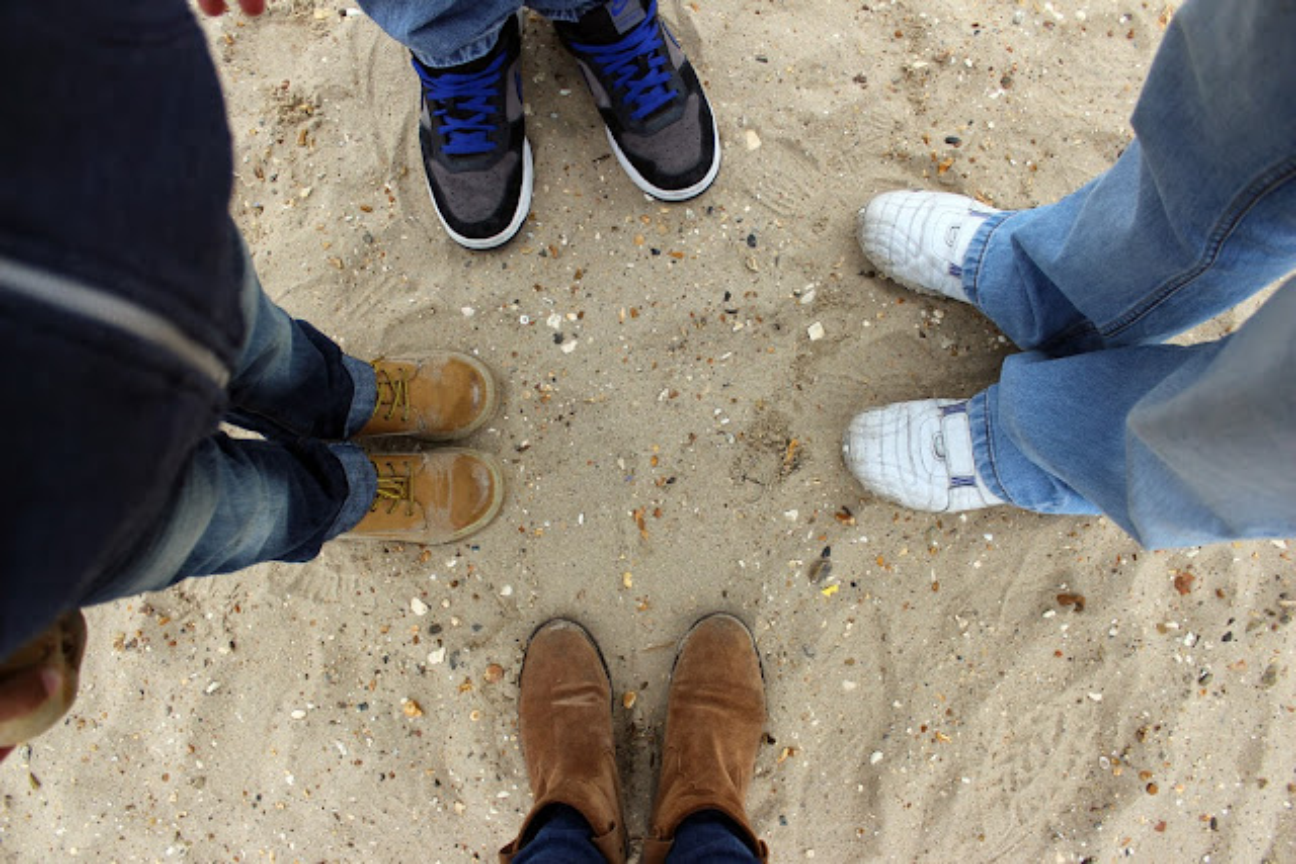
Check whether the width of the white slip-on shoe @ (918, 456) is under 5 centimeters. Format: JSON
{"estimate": false}

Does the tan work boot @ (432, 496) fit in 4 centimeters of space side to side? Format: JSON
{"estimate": false}

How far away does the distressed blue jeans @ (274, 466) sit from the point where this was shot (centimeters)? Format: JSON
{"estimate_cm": 66.5}

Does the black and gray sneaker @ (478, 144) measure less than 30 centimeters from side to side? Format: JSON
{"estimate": true}

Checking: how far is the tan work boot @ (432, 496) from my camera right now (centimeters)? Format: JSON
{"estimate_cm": 84.1}

